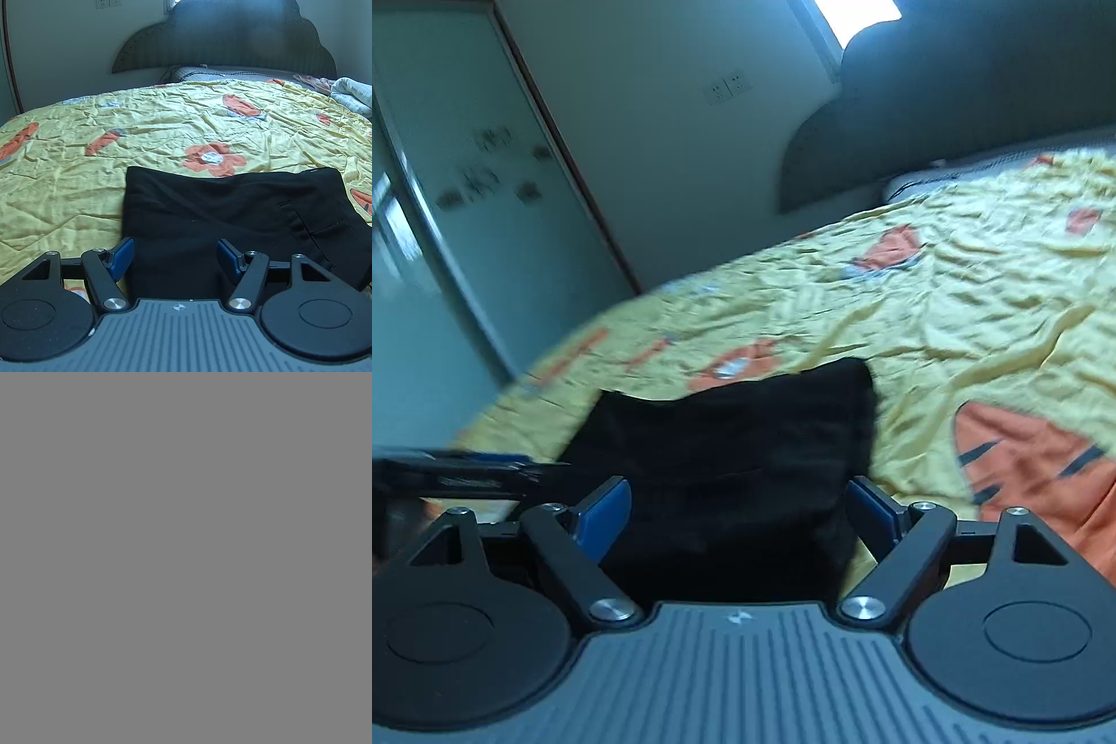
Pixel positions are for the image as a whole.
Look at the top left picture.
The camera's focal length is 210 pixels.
[request] What is the distance between the camera and the black pants at column 226, row 217? Round it. Use a full sentence.
[reply] The black pants at column 226, row 217 sits 20cm from the camera.
[request] What is the distance between the camera and pixel column 105, row 286? Round it. Use a full sentence.
[reply] Pixel column 105, row 286 sits 7cm from the camera.
[request] What is the distance between the camera and pixel column 284, row 121? Round it. Use a full sentence.
[reply] Pixel column 284, row 121 sits 46cm from the camera.
[request] What is the distance between the camera and pixel column 210, row 291? Round it. Use a full sentence.
[reply] Pixel column 210, row 291 sits 14cm from the camera.
[request] What is the distance between the camera and pixel column 29, row 58? Round it. Use a full sentence.
[reply] Pixel column 29, row 58 sits 96cm from the camera.
[request] What is the distance between the camera and pixel column 176, row 270? Round it. Use a full sentence.
[reply] Pixel column 176, row 270 sits 16cm from the camera.
